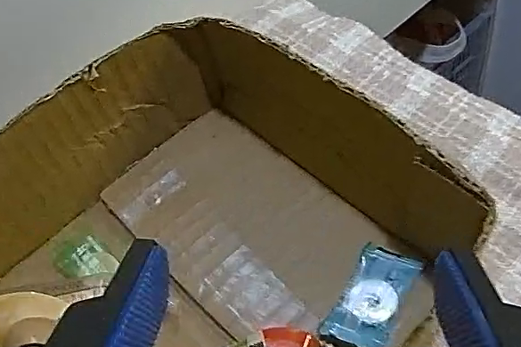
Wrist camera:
Measured against the box at <201, 141>, the blue packet falls to the right in the image.
In image terms, the vertical direction the blue packet must move to reach the box at <201, 141> is up.
